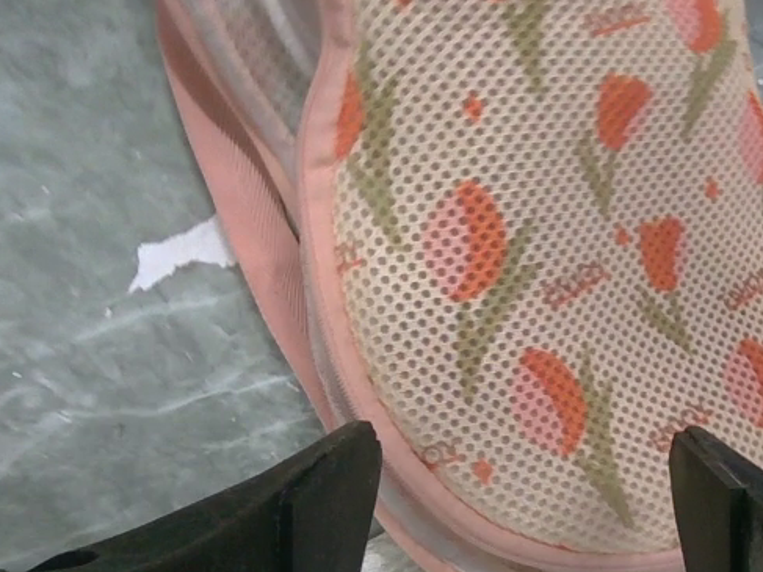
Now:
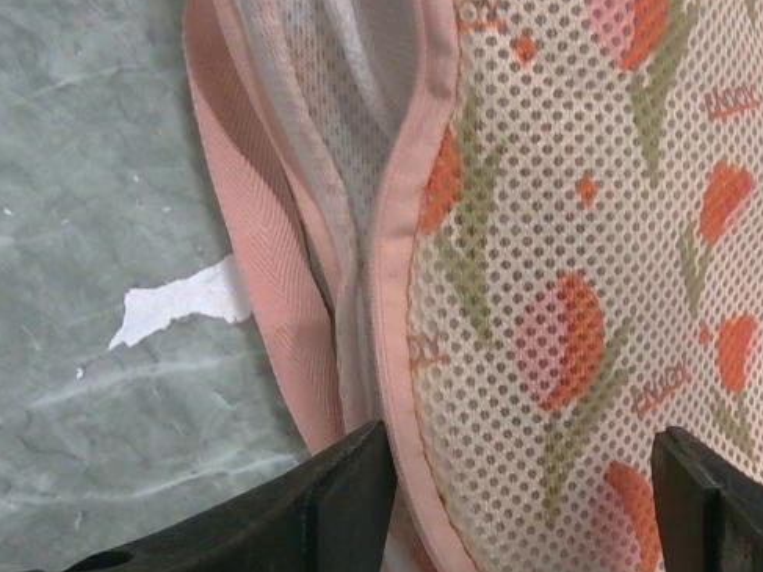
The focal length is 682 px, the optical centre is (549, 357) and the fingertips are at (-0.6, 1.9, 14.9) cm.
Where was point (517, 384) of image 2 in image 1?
[428, 280]
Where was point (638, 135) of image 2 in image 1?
[518, 56]
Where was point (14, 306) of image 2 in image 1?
[56, 262]
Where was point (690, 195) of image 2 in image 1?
[580, 106]
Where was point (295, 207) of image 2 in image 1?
[262, 164]
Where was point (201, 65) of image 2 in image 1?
[175, 56]
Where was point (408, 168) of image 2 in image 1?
[320, 109]
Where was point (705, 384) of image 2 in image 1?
[629, 282]
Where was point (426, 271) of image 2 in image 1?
[342, 192]
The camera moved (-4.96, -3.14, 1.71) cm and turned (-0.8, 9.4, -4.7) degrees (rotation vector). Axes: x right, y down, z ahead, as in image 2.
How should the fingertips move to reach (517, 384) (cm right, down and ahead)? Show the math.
Same point in image 1: (428, 280)
Lens distortion: small
Corrected for the turn = (428, 280) rotated by (0.8, -9.4, 4.7) degrees = (315, 252)
Shift in x = 315 - 517 = -202 px
Pixels from centre = 315 - 549 = -234 px
Depth = (focal length * move right - pixels from centre * move ahead) / shift = (682 * (-4.96) - (-234) * 1.71) / (-202) = (-3382.72 - (-400.14)) / (-202) = -2982.58 / (-202) = 14.8 cm
Right of the camera = (x - centre x) * depth / focal length = (517 - 549) * 14.8 / 682 = -0.7 cm
Down from the camera = (y - centre y) * depth / focal length = (384 - 357) * 14.8 / 682 = 0.6 cm
Offset = (right, down, depth) - fingertips = (-0.7, 0.6, 14.8) - (-0.6, 1.9, 14.9) = (-0.1, -1.3, -0.1) cm
Between the fingers? maybe
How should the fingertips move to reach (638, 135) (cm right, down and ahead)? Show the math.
Same point in image 1: (518, 56)
Lens distortion: small
Corrected for the turn = (518, 56) rotated by (0.8, -9.4, 4.7) degrees = (430, 33)
Shift in x = 430 - 638 = -208 px
Pixels from centre = 430 - 549 = -119 px
Depth = (focal length * move right - pixels from centre * move ahead) / shift = (682 * (-4.96) - (-119) * 1.71) / (-208) = (-3382.72 - (-203.49)) / (-208) = -3179.23 / (-208) = 15.3 cm
Right of the camera = (x - centre x) * depth / focal length = (638 - 549) * 15.3 / 682 = 2.0 cm
Down from the camera = (y - centre y) * depth / focal length = (135 - 357) * 15.3 / 682 = -5.0 cm
Offset = (right, down, depth) - fingertips = (2.0, -5.0, 15.3) - (-0.6, 1.9, 14.9) = (2.6, -6.9, 0.4) cm
Between the fingers? no
